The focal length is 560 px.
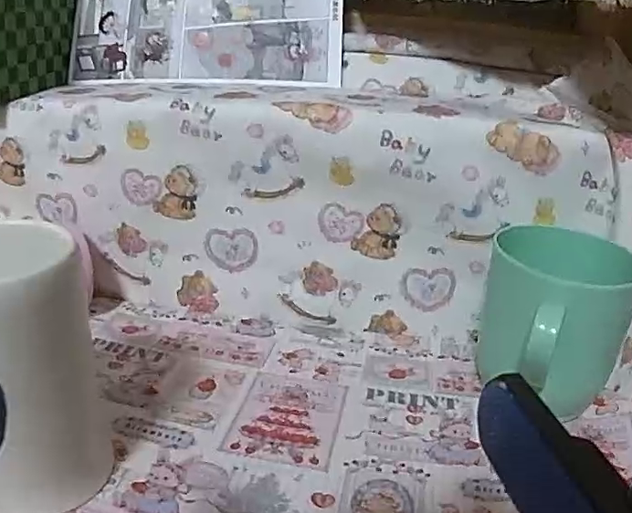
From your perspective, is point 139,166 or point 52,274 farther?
point 139,166

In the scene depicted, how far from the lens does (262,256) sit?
1.208ft

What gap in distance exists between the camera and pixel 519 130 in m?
0.316

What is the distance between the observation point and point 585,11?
0.407m

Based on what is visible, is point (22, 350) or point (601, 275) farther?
point (601, 275)

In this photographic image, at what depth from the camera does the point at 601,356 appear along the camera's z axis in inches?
10.55

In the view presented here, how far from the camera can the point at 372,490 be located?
0.787 feet

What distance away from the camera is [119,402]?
0.284 m

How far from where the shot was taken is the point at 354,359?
0.347 metres

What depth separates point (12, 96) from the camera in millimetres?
351

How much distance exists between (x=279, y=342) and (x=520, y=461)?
275 millimetres

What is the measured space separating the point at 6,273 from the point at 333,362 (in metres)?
0.213

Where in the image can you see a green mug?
(559,329)

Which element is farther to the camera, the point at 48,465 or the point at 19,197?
the point at 19,197

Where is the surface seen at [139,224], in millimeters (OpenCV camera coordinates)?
(-119, -21, 367)

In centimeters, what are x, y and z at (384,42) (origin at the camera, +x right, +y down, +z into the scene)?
(5.7, -16.7, 41.8)

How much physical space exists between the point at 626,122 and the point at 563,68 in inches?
3.39

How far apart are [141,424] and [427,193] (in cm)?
21.0
